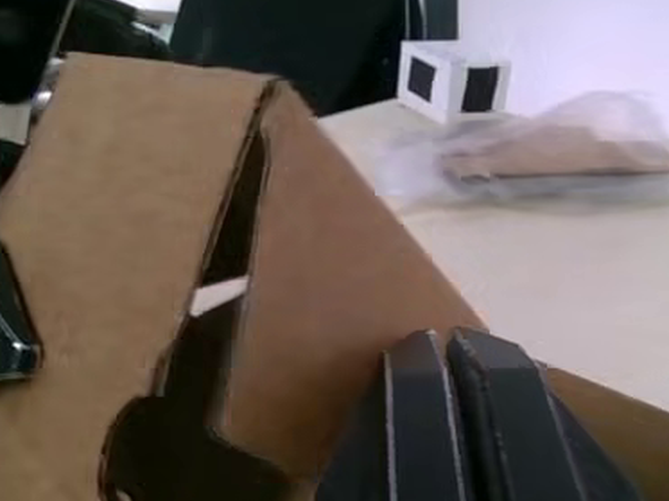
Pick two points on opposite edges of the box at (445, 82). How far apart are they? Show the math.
Physical span ≈ 13.7 cm
Edges: (399, 82), (508, 82)
Span in pixels = 508 - 399 = 109 px
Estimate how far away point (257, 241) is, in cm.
8.9
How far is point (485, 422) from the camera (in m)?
0.07
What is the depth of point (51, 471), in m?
0.10
